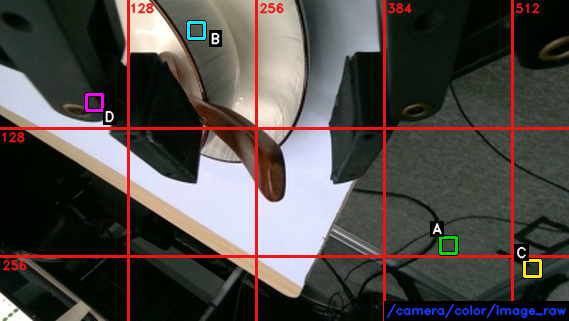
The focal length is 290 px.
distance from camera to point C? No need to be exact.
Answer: 37 in
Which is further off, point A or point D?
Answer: point A
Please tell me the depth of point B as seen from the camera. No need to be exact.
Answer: 5 in
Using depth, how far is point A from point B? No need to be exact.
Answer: 47 in
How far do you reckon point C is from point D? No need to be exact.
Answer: 51 in
